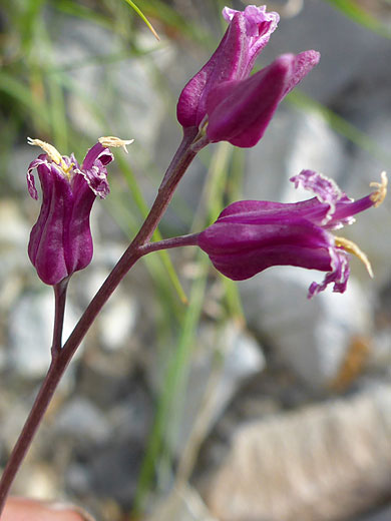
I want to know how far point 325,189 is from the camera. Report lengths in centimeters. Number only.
6.6
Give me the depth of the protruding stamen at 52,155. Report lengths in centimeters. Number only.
7.1
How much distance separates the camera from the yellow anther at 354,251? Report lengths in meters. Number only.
0.068
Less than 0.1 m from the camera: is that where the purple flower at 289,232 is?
Yes.
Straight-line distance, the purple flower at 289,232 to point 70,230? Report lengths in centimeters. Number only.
1.6
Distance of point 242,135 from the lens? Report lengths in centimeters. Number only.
6.5
